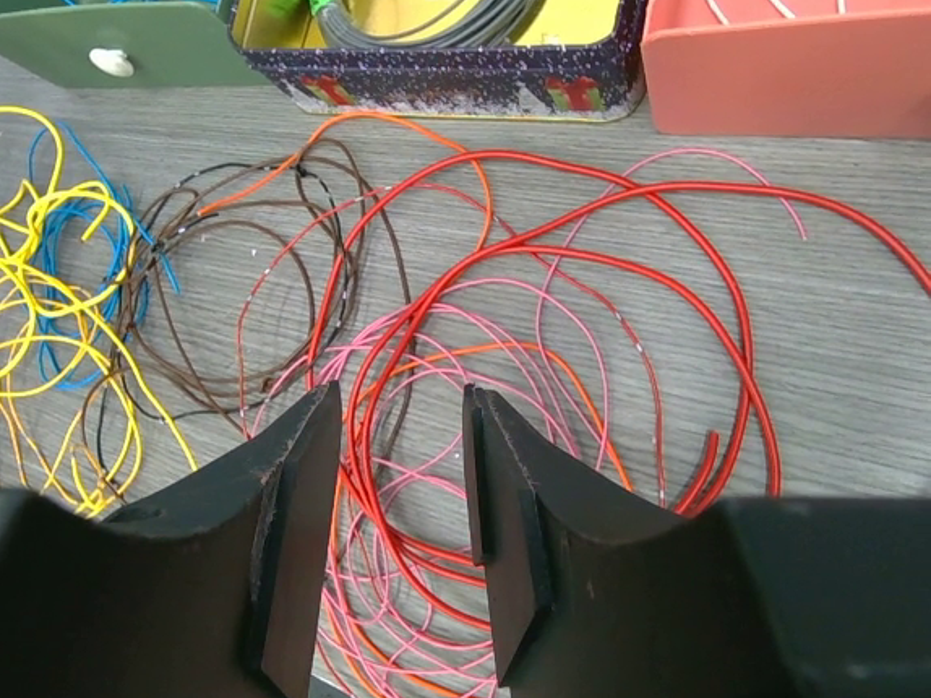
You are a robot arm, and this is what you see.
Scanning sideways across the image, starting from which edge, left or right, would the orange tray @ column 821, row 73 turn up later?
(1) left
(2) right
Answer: 1
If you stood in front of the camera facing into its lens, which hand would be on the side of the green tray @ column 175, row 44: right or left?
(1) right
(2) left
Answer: 1
